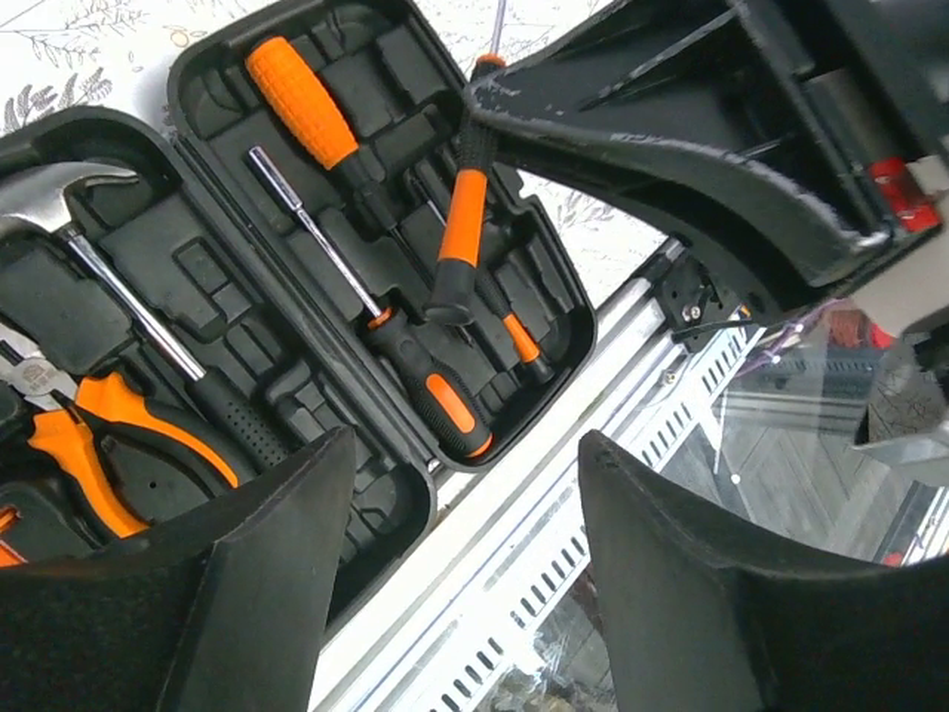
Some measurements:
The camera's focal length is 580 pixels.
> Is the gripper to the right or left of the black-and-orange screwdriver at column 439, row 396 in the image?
Right.
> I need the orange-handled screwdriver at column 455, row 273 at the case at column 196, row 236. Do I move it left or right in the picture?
Left.
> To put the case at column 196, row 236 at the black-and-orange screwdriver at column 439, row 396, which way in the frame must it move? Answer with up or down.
Down.
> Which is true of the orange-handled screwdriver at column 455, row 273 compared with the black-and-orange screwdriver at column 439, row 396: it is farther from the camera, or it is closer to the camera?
Closer.
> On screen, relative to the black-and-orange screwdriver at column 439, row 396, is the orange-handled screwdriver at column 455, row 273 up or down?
Up.
